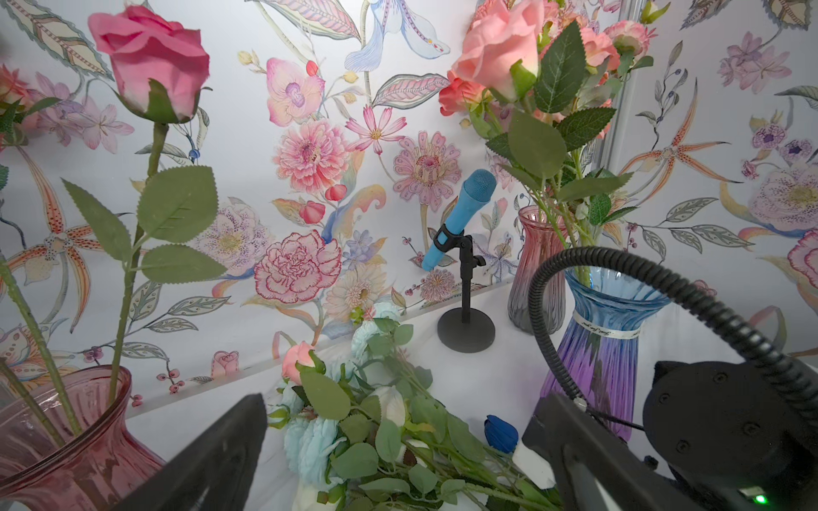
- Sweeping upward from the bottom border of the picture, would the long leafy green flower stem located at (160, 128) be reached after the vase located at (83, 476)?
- yes
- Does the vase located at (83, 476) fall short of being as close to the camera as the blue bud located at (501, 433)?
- no
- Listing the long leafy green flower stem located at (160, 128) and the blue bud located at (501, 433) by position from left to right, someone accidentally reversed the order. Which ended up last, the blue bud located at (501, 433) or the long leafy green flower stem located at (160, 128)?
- the long leafy green flower stem
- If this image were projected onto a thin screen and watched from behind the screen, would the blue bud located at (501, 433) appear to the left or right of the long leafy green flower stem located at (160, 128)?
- left
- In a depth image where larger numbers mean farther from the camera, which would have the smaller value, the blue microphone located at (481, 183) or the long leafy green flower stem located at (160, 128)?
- the long leafy green flower stem
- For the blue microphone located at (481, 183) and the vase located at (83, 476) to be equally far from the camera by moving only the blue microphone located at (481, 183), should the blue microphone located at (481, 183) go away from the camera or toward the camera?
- toward the camera
